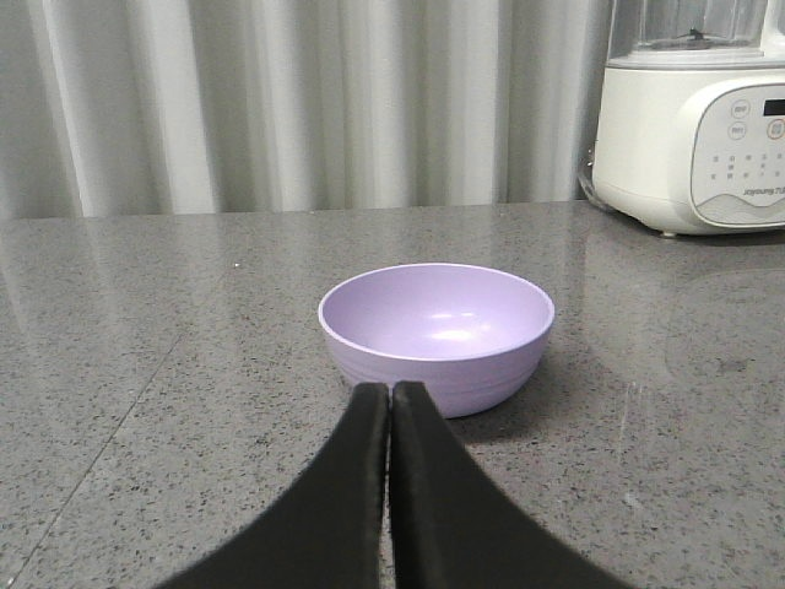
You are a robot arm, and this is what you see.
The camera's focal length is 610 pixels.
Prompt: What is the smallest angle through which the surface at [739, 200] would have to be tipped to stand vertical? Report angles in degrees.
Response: 2

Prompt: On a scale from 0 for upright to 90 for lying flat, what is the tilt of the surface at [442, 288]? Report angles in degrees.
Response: 22

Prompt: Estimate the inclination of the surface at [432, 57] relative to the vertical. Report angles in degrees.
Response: 3

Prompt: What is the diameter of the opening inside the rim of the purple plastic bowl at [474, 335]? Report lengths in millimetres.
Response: 127

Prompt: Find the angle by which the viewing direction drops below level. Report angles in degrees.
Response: 23

